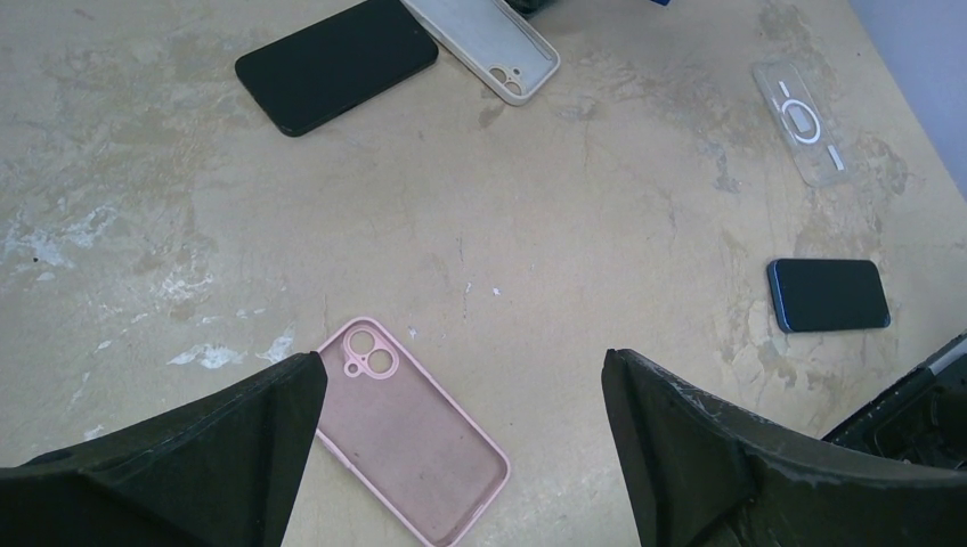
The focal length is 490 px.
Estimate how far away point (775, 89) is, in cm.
53.7
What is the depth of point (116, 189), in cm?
30.9
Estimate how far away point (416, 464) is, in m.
0.323
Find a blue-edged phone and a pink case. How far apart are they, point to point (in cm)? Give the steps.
Blue-edged phone: at (828, 294), depth ≈ 47.1 cm
Pink case: at (411, 439), depth ≈ 32.6 cm
Gap in the image plane ≈ 39.1 cm
Depth gap = 47.1 - 32.6 = 14.5 cm
Total distance = √(gap in the image plane² + depth gap²) = √(39.1² + 14.5²) = 41.7 cm
